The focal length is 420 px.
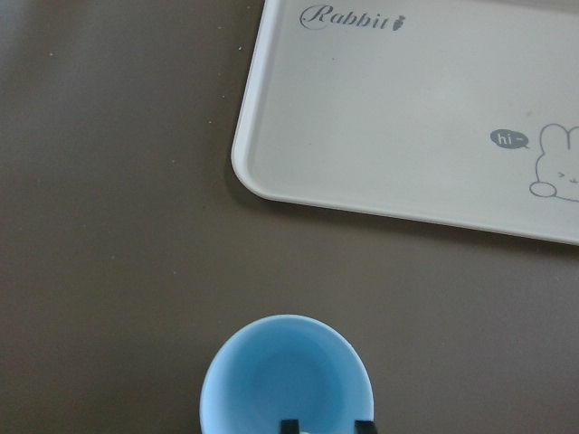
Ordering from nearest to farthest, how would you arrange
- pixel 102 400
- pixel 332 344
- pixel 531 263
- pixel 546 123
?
pixel 332 344 < pixel 102 400 < pixel 531 263 < pixel 546 123

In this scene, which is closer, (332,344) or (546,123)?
(332,344)

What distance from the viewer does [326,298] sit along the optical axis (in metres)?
0.281

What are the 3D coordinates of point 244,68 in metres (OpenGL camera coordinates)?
(-0.037, 0.119, -0.338)

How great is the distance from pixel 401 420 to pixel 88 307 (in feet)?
0.705

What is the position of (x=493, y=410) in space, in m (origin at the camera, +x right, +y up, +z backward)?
(0.126, -0.122, -0.259)

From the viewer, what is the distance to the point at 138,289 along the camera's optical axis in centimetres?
28.3

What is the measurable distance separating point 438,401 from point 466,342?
0.042 m

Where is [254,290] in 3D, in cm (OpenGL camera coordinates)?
(-2.4, -5.1, -28.3)

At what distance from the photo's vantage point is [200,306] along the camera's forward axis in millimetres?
280

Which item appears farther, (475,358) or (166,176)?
(166,176)

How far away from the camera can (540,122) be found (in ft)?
1.052

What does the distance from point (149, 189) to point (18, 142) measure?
111mm

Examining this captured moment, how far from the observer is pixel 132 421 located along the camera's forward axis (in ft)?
0.847

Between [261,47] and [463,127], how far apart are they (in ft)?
0.560

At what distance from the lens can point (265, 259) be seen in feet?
0.950

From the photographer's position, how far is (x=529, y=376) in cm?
26.6

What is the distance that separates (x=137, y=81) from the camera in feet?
1.097

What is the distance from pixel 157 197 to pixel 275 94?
121 mm

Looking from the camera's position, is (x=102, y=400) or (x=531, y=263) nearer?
(x=102, y=400)

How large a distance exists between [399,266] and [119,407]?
0.202 meters

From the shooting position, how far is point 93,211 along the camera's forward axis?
301mm

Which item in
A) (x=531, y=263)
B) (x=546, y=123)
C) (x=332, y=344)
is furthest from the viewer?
(x=546, y=123)
